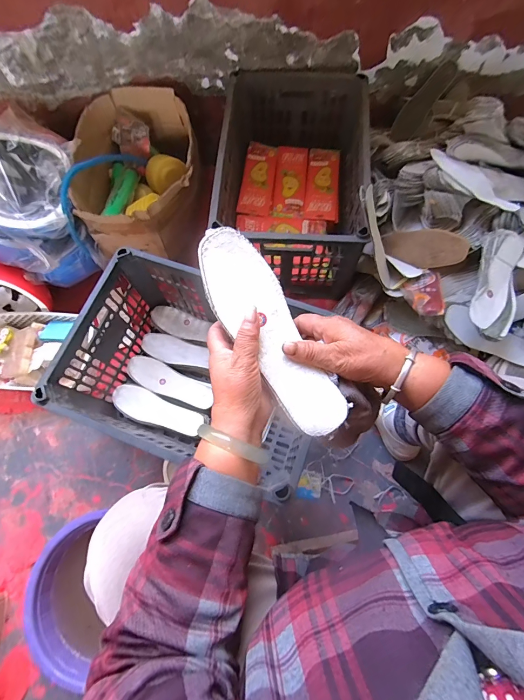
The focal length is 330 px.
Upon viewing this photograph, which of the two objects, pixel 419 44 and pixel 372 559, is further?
pixel 419 44

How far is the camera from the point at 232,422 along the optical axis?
31.0 centimetres

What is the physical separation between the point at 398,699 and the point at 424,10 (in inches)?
48.05

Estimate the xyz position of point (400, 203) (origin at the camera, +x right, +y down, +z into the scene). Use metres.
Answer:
(0.332, -0.353, 0.792)

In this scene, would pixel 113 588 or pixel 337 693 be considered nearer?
pixel 337 693

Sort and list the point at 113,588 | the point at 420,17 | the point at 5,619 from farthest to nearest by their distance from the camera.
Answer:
the point at 420,17, the point at 5,619, the point at 113,588

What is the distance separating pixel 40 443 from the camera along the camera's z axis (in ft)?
2.756

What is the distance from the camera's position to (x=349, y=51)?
83.3cm

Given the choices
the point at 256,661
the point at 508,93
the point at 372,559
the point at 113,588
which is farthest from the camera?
the point at 508,93

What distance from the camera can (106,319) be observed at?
696 millimetres

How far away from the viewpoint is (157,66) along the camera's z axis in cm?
82.1

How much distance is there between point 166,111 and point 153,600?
1.036 m

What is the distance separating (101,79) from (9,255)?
49.6cm

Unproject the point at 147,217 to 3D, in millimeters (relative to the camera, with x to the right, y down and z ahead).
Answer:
(-247, -286, 710)

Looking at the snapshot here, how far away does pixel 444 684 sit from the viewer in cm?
15.6

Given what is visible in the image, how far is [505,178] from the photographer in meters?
0.716

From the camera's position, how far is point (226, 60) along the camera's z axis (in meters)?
0.822

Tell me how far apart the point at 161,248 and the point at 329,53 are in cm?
64.8

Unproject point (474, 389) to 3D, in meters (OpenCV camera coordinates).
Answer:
(0.193, 0.035, 0.299)

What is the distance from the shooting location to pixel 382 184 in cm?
78.3

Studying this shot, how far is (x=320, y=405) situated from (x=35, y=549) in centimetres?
82.7

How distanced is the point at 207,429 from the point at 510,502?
294 mm

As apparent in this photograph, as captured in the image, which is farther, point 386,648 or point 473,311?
point 473,311
